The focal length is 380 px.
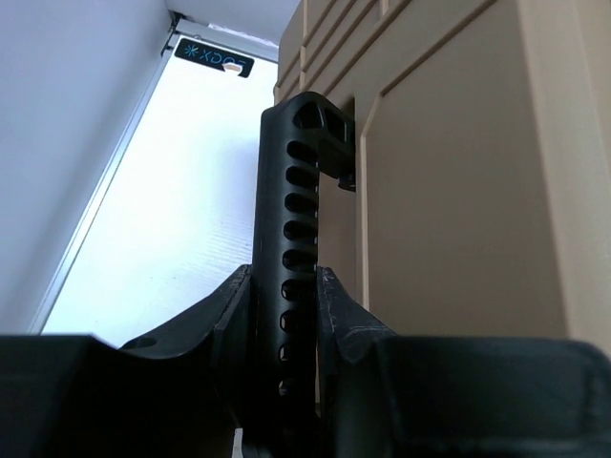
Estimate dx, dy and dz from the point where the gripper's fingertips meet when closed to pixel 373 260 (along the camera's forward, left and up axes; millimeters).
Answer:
(14, -38, 4)

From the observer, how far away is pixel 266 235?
0.133 m

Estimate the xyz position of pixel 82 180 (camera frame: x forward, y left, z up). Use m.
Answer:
(0.468, 0.272, 0.065)

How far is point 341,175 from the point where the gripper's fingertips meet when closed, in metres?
0.061

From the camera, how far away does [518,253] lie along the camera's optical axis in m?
0.105

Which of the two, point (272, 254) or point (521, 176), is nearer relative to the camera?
point (521, 176)

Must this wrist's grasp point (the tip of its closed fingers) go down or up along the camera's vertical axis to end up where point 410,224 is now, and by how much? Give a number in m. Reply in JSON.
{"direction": "up", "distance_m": 0.020}

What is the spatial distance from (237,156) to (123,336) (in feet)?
0.856

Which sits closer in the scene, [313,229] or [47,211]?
[313,229]

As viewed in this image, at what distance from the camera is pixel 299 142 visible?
144 mm

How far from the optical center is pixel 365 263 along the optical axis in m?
0.166

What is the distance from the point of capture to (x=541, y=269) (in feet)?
0.325

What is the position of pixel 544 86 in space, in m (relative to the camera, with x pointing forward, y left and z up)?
(0.106, -0.071, 0.042)

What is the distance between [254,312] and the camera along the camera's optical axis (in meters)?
0.124

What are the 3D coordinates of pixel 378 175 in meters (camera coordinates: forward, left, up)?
(0.167, -0.036, 0.026)

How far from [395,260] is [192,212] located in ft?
1.211

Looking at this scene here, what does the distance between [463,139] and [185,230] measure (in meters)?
0.395

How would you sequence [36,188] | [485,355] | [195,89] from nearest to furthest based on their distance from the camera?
1. [485,355]
2. [36,188]
3. [195,89]

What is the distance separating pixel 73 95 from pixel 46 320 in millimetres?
259

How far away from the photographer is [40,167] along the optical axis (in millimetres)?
399

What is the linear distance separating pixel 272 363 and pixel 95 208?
1.422 feet

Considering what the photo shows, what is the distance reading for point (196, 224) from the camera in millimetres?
472

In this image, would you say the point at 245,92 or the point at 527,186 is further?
the point at 245,92

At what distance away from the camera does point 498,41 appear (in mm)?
120

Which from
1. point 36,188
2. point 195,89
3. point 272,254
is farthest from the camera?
point 195,89

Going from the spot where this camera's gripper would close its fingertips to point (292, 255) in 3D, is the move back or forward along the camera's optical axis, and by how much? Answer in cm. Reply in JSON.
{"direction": "back", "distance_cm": 2.1}

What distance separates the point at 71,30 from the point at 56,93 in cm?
6.6
